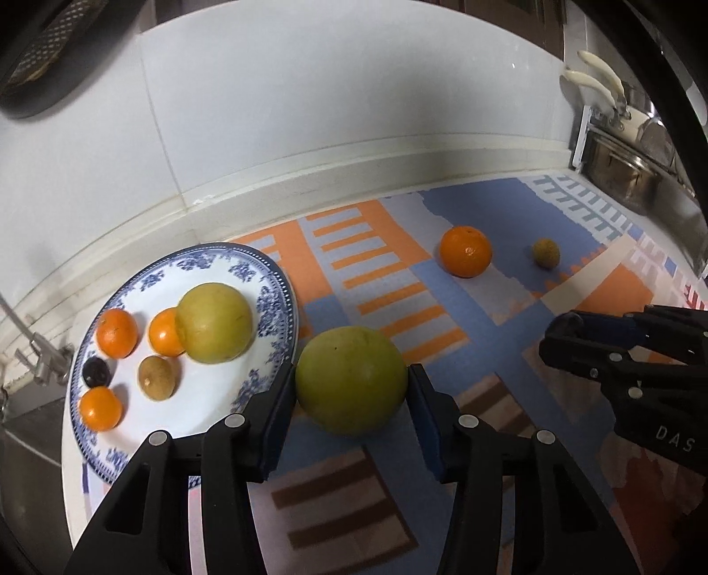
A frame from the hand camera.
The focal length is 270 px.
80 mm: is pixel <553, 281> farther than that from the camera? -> Yes.
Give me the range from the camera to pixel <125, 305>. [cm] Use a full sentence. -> Looking through the camera, pixel <125, 305> is about 19.3 cm away.
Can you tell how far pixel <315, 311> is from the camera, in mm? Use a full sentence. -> From the lens, pixel <315, 311> is about 184 mm away.
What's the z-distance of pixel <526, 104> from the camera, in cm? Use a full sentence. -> Pixel <526, 104> has a depth from the camera of 28.6 cm.
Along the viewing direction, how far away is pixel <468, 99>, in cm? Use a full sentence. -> The distance from the camera to pixel <468, 99> is 26.2 cm.
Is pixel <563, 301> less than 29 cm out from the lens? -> Yes.
